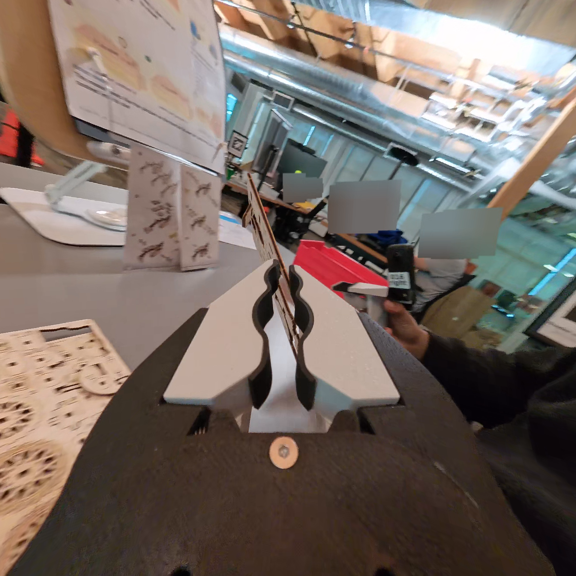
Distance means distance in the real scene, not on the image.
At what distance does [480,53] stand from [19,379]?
335.2 centimetres

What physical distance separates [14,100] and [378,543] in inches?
14.52

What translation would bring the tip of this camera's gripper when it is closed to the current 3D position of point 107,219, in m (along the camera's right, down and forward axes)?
(-0.303, -0.101, 0.253)

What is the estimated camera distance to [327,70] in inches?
170.30

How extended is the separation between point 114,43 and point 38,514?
41.9 cm

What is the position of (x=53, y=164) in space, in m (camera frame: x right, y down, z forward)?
(-2.288, -1.202, 2.358)

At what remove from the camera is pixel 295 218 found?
167.08 inches

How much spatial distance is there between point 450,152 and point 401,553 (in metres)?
5.952

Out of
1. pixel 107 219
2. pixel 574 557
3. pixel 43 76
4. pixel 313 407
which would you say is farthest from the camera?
pixel 107 219

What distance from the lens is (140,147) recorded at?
0.296 meters

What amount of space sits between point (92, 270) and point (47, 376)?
0.574ft

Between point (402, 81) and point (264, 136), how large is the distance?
13.896 ft

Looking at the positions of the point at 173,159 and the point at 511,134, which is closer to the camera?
the point at 173,159

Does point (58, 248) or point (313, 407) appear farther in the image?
point (58, 248)

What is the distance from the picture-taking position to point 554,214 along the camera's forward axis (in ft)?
13.600

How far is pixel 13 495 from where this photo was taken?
119 mm

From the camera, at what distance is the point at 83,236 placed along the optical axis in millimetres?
348

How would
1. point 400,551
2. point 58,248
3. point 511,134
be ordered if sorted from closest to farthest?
1. point 400,551
2. point 58,248
3. point 511,134

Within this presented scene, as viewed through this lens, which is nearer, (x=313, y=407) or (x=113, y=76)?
(x=313, y=407)

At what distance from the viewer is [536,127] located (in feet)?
9.993

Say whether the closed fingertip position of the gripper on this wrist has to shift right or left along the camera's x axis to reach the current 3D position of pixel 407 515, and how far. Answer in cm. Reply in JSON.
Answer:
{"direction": "right", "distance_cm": 2.1}

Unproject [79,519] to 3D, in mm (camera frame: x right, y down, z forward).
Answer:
(-38, 42, 44)

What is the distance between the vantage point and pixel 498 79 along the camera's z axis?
2.217 m

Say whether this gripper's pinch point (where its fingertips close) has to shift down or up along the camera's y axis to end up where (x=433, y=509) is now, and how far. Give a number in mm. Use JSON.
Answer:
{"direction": "down", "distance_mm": 54}

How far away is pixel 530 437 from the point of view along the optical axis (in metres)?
0.275

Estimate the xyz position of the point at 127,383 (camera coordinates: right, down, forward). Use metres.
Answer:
(-0.045, 0.027, 0.068)

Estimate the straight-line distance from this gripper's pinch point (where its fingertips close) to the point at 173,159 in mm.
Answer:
302
